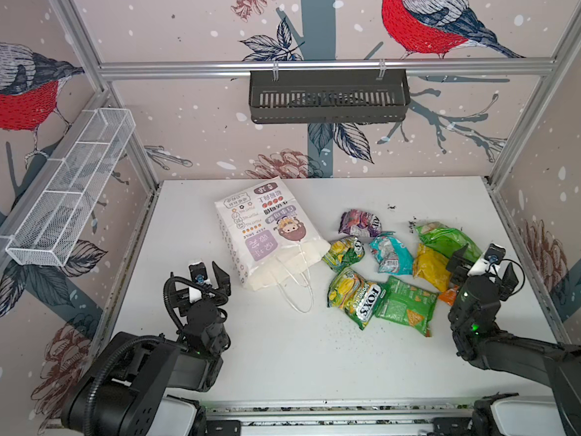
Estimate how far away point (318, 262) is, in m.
0.999
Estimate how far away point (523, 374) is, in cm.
55.9
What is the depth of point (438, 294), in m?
0.922
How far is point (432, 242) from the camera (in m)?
0.996
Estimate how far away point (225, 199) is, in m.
1.028
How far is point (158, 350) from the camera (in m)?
0.486
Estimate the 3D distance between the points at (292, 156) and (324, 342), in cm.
60.6
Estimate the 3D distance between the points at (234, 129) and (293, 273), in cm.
48.3
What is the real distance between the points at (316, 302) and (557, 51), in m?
0.894
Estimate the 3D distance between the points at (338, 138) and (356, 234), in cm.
32.2
